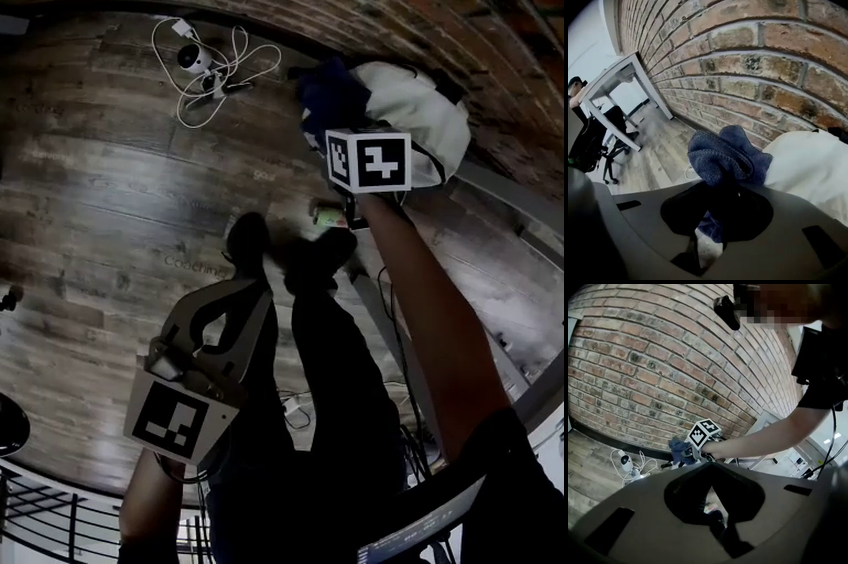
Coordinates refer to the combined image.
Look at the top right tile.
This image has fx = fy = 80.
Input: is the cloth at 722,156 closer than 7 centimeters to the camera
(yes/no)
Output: no
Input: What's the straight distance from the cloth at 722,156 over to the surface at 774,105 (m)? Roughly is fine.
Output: about 0.17 meters
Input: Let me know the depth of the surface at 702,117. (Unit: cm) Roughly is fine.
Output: about 46 centimeters
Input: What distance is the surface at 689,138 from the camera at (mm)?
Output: about 649 millimeters
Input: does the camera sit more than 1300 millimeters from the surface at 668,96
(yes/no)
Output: no
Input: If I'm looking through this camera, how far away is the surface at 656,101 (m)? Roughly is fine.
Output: about 0.72 meters
